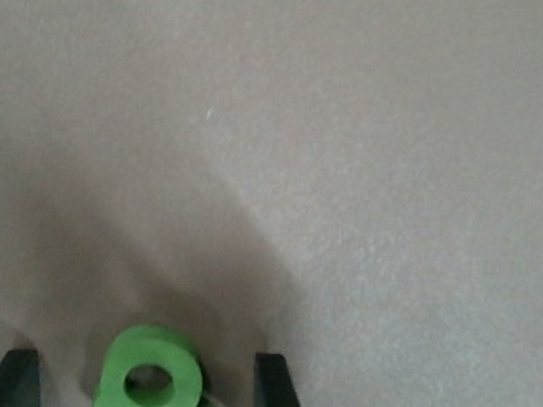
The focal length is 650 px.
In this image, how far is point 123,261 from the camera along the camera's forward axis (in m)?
0.15

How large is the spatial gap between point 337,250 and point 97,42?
0.07 m

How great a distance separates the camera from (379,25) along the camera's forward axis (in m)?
0.15

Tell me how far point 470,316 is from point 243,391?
0.06 metres

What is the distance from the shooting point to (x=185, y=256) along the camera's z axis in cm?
15.0

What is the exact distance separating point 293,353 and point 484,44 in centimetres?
8.6

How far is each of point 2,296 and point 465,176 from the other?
0.11 metres

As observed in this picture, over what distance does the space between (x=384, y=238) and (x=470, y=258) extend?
2.2 centimetres

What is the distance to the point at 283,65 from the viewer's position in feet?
0.48

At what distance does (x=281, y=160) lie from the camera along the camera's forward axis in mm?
151

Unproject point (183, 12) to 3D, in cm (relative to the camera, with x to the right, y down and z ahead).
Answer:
(-2.0, -4.3, 14.0)

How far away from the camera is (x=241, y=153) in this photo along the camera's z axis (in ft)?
0.49

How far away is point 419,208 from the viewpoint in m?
0.16

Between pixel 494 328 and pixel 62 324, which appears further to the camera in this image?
pixel 494 328

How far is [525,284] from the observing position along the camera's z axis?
0.551 feet

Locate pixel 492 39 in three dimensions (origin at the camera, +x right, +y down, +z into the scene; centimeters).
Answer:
(5.1, -3.8, 15.5)

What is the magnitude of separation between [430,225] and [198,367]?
65mm

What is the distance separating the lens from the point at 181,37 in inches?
5.55

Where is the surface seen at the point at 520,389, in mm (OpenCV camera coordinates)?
(61, 46, 173)
